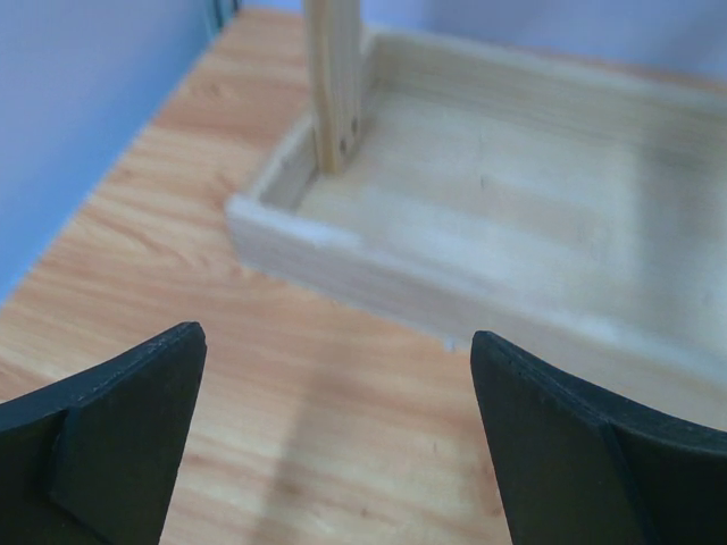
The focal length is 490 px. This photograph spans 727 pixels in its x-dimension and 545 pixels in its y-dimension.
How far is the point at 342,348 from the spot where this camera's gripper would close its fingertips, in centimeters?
15.0

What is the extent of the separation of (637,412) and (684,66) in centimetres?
50.6

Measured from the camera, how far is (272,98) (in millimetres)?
436

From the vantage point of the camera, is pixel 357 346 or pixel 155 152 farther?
pixel 155 152

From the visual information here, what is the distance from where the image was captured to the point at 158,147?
39.7 cm

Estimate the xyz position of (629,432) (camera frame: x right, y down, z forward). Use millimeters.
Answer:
(39, 24, 74)

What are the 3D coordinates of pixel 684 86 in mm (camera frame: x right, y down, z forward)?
(291, -169, 462)

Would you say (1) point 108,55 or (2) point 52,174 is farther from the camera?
(1) point 108,55

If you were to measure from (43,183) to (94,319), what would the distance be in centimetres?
13.0

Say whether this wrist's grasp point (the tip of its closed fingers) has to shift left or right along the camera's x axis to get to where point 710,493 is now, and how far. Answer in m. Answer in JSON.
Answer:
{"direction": "right", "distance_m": 0.049}

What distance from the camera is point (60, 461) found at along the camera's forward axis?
0.07 meters

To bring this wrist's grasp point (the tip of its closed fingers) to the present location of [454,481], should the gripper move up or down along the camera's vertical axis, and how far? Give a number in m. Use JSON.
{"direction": "down", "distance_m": 0.088}

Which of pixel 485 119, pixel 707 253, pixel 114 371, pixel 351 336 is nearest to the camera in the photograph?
pixel 114 371

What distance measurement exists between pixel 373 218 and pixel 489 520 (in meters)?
0.20

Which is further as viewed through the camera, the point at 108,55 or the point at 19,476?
the point at 108,55

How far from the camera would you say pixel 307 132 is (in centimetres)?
33.3

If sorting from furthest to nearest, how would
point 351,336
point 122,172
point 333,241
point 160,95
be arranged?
point 160,95 > point 122,172 > point 351,336 > point 333,241

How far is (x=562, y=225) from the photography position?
352 mm

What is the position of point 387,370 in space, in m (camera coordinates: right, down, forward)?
(0.014, 0.058, 0.289)

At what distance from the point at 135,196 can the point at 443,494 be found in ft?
0.97

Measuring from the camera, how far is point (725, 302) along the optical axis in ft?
1.05

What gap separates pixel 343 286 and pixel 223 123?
209mm

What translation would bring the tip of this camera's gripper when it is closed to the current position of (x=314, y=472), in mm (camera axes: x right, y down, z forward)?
(-16, 85, 105)

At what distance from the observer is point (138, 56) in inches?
16.64

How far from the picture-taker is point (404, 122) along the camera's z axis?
412 mm

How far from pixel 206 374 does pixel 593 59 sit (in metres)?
0.46

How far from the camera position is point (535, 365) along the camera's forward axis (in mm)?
113
